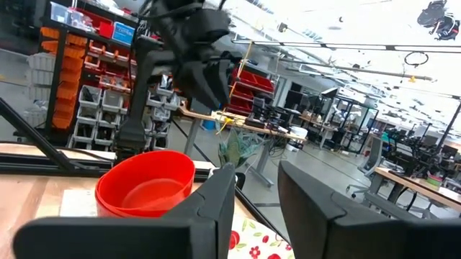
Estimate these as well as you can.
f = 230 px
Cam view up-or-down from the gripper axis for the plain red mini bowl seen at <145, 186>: down
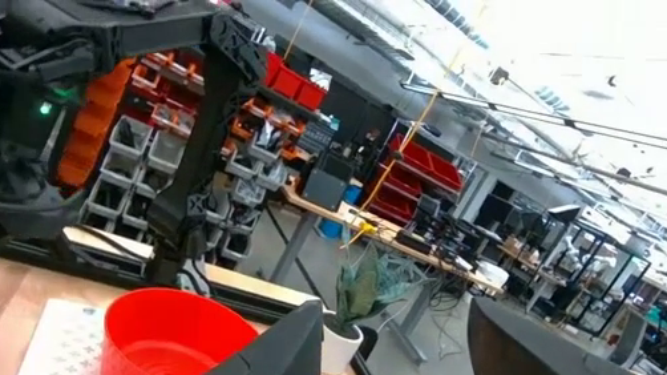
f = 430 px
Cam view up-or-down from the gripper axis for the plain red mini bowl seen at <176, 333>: down
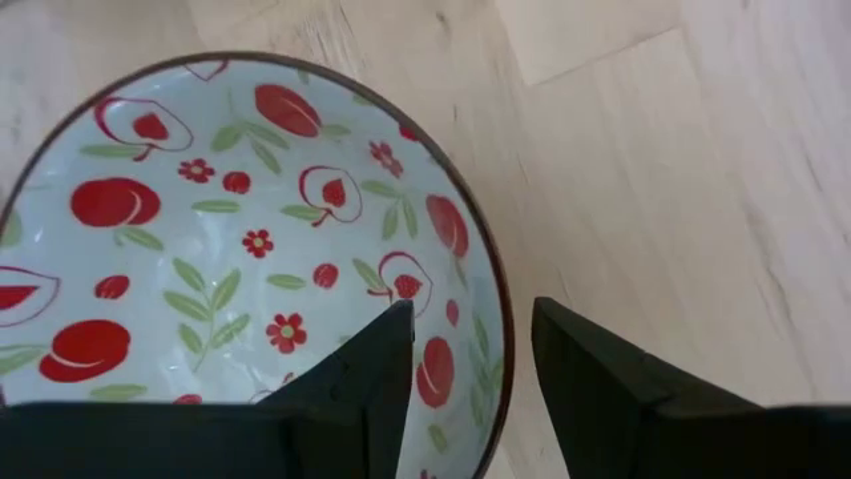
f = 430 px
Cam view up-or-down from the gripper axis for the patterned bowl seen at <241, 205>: up
